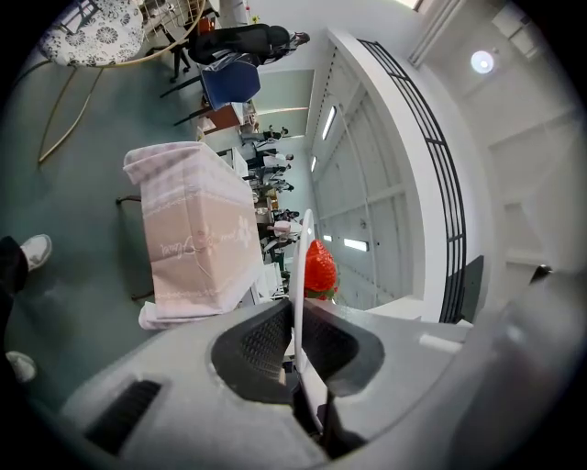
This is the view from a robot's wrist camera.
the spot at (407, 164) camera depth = 1.3 m
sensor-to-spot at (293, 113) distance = 3.9 m
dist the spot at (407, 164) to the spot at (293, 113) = 4.4 m
